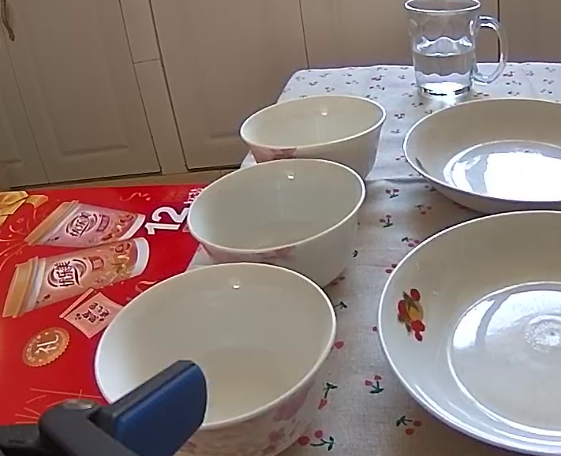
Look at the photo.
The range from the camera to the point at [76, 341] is 39.8 cm.
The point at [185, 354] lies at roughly 29.3 cm from the camera.
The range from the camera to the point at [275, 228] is 39.4 cm.
